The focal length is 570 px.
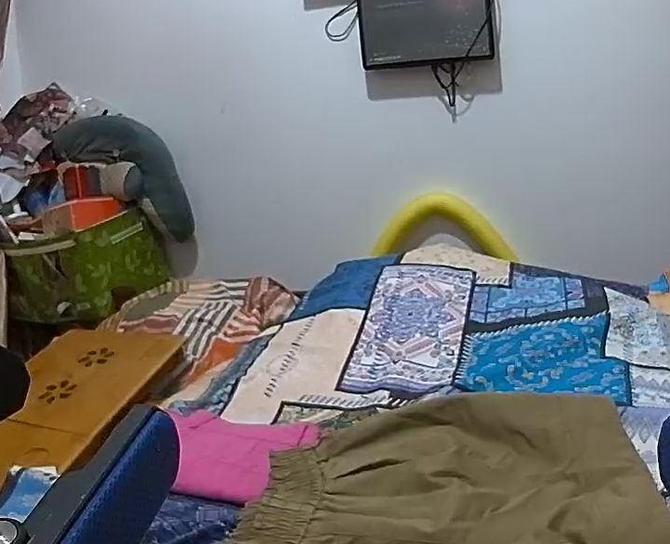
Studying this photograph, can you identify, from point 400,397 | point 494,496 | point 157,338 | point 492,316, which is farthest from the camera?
point 157,338

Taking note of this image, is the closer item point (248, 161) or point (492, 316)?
point (492, 316)

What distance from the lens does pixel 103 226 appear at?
1796 millimetres

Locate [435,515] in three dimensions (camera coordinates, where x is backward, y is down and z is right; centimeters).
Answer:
(-45.6, 20.9, 8.1)

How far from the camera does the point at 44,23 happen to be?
79.72 inches

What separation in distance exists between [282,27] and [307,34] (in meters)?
0.093

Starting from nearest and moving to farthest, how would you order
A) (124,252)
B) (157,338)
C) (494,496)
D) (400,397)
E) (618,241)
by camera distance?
(494,496) < (400,397) < (157,338) < (618,241) < (124,252)

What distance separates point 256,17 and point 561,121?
104.4 centimetres

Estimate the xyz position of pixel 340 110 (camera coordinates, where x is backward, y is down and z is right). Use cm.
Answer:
(-179.2, -51.7, 1.1)

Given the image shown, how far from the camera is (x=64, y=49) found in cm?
203.1

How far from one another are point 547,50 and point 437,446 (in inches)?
54.69

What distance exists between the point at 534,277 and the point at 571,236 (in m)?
0.804

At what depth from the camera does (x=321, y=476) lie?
0.558 metres

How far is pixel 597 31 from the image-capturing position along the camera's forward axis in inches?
57.75

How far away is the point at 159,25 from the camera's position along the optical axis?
74.01 inches

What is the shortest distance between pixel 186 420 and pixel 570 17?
1491 millimetres

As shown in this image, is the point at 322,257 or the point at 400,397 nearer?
the point at 400,397

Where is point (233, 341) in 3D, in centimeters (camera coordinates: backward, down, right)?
(-125.5, 15.2, -22.5)

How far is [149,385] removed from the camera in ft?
3.324

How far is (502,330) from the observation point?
86.6cm

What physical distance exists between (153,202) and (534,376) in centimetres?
160.4

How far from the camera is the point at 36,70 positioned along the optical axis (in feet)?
6.890

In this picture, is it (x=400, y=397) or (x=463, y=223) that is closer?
(x=400, y=397)
